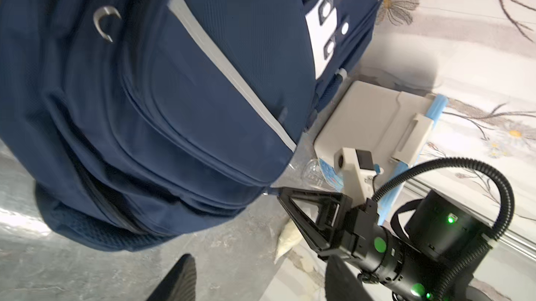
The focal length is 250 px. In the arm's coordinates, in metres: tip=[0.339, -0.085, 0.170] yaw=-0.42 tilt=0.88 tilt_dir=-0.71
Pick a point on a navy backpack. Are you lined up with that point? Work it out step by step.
Navy backpack: pixel (182, 27)
Going straight down, the gripper lands at: (120, 141)
Error right in the picture ≈ 0.050 m
Error up in the picture ≈ 0.052 m
Picture right, in the arm's axes = (cos(yaw), sin(yaw)) = (cos(-0.42), sin(-0.42)) = (0.913, -0.408)
Picture up, in the arm's axes = (-sin(yaw), cos(yaw)) = (0.408, 0.913)
Move = error right · picture right + error up · picture up = 0.050 · (0.913, -0.408) + 0.052 · (0.408, 0.913) = (0.067, 0.027) m
New position = tip + move = (0.339, -0.085) + (0.067, 0.027) = (0.406, -0.058) m
Distance to move = √(0.067² + 0.027²) = 0.072 m
Lined up (within 0.02 m)? 0.072 ≥ 0.02, so no
